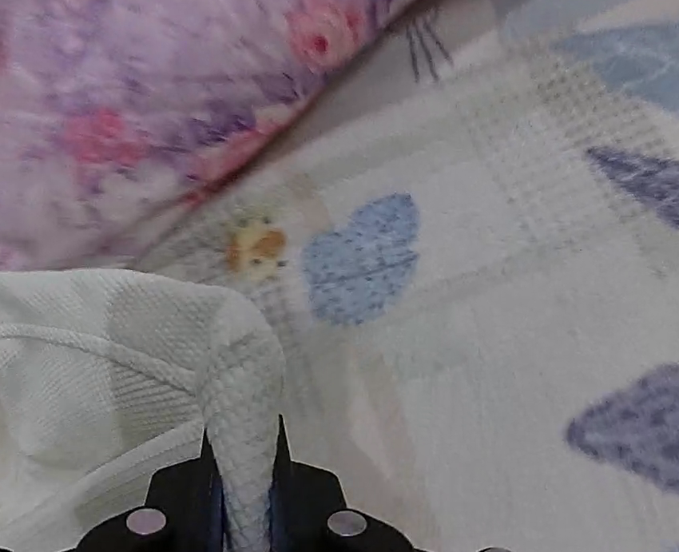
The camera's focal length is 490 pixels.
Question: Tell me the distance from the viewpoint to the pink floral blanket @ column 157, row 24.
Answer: 232 millimetres

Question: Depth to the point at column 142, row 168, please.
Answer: 261 millimetres

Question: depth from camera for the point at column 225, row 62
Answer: 246 millimetres

